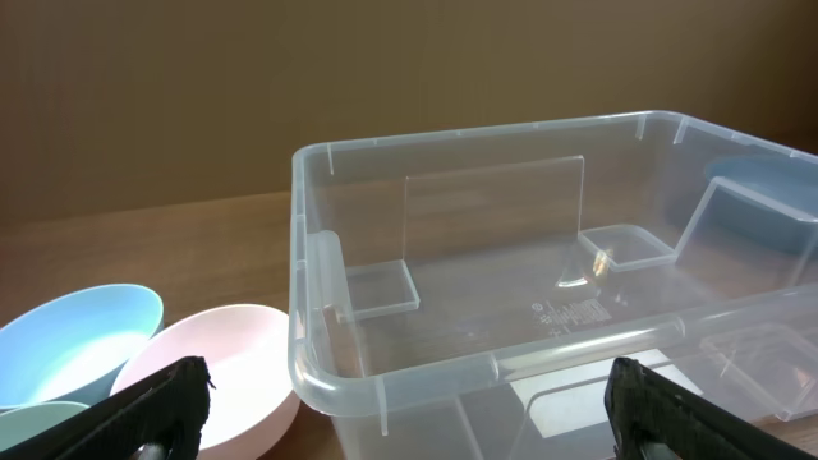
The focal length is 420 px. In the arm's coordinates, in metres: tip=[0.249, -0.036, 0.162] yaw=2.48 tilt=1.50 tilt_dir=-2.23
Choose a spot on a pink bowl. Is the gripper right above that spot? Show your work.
Pink bowl: pixel (234, 334)
Going straight down, the gripper lands: below the picture
Error right in the picture ≈ -0.136 m
Error up in the picture ≈ 0.164 m
Picture right, in the arm's axes = (cos(yaw), sin(yaw)) = (cos(2.48), sin(2.48)) = (-0.789, 0.614)
Picture up, in the arm's axes = (-sin(yaw), cos(yaw)) = (-0.614, -0.789)
Move = error right × picture right + error up × picture up = -0.136 × (-0.789, 0.614) + 0.164 × (-0.614, -0.789) = (0.007, -0.213) m
Target = tip + move = (0.249, -0.036) + (0.007, -0.213) = (0.256, -0.249) m
Distance to move = √(0.007² + (-0.213)²) = 0.213 m
Lined up (within 0.02 m)? 0.213 ≥ 0.02, so no
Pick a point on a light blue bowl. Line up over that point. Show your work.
Light blue bowl: pixel (69, 344)
Going straight down, the gripper lands: below the picture
Error right in the picture ≈ -0.279 m
Error up in the picture ≈ 0.177 m
Picture right, in the arm's axes = (cos(yaw), sin(yaw)) = (cos(2.48), sin(2.48)) = (-0.789, 0.614)
Picture up, in the arm's axes = (-sin(yaw), cos(yaw)) = (-0.614, -0.789)
Move = error right × picture right + error up × picture up = -0.279 × (-0.789, 0.614) + 0.177 × (-0.614, -0.789) = (0.111, -0.311) m
Target = tip + move = (0.249, -0.036) + (0.111, -0.311) = (0.360, -0.347) m
Distance to move = √(0.111² + (-0.311)²) = 0.330 m
Lined up before the move (within 0.02 m)? 0.330 ≥ 0.02, so no
